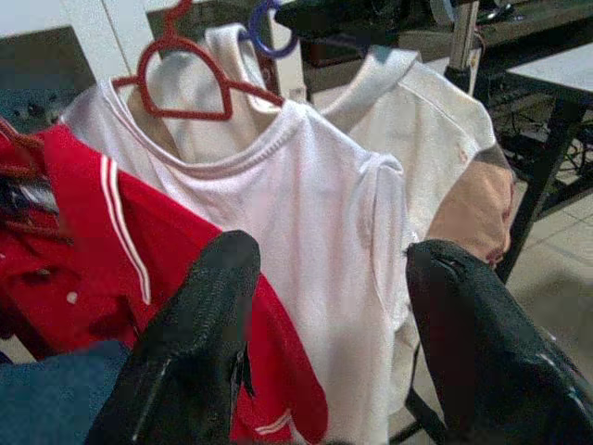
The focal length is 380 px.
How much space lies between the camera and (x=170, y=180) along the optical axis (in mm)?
339

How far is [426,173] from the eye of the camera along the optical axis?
0.340 metres

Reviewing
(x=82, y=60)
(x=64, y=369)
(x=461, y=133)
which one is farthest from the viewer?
(x=82, y=60)

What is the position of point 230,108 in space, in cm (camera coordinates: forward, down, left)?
(30.8, -9.5, 5.8)

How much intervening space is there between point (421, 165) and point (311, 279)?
0.145m

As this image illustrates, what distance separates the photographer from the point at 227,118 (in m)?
0.312

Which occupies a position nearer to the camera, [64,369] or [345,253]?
[64,369]

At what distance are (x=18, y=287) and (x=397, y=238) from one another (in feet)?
1.067

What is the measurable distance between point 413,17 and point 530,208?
0.481 m

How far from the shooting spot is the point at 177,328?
0.064 meters

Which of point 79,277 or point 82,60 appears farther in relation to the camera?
point 82,60

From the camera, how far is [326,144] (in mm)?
289

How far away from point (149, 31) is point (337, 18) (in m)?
0.570

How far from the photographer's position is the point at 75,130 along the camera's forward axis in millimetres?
340

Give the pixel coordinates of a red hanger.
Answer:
(185, 79)

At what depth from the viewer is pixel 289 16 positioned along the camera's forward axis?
28.1 centimetres

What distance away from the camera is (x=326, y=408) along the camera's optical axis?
329 millimetres

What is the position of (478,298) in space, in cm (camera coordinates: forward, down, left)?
(7.0, 1.4, -3.3)
